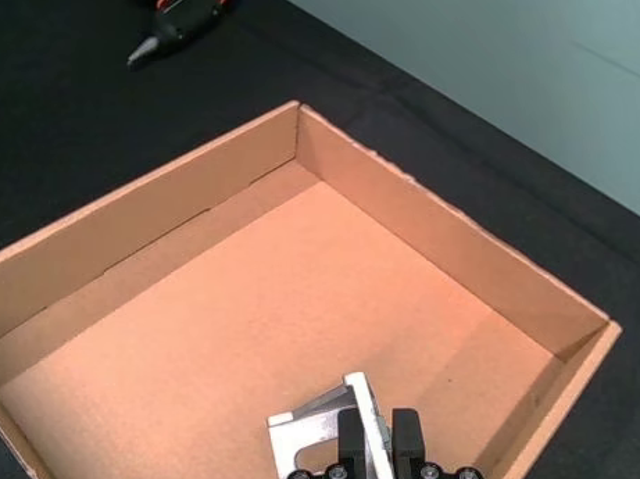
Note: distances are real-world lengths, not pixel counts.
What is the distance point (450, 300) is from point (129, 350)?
0.511 feet

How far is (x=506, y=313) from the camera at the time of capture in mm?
274

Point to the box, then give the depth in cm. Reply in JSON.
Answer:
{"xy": [240, 321], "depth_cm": 25.7}

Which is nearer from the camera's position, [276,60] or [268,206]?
[268,206]

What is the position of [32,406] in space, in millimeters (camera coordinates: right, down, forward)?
(-115, 67, 221)

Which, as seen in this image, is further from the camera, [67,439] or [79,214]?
[79,214]

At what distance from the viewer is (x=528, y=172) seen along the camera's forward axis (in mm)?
351

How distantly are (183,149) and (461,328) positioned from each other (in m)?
0.192

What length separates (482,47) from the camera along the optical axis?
26.10 inches

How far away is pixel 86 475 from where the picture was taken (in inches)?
8.14

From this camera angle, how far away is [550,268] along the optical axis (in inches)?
11.93

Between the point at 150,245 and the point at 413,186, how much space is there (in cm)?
13.6

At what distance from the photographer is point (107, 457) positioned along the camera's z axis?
21.1 cm

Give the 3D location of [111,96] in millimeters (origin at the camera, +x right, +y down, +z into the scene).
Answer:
(-134, -92, 356)

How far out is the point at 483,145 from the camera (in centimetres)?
36.5

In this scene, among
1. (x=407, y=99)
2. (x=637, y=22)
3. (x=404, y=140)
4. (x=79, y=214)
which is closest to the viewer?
(x=79, y=214)

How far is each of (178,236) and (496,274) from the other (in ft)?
0.531

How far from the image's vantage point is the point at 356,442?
0.144 m
